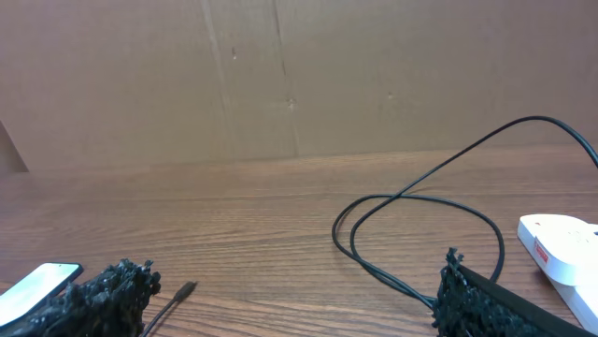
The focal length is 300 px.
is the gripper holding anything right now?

no, its jaws are apart and don't seem to be holding anything.

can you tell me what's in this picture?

it's a brown wooden surface in front of a plain tan backing, with a black cable lying on it, a white plastic thing at the right edge, a pale flat object at the lower left, and dark, rough-textured gripper fingers at the bottom.

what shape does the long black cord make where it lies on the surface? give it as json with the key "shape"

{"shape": "loop"}

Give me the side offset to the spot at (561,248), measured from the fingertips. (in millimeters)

right 230 mm

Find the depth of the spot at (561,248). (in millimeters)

261 mm

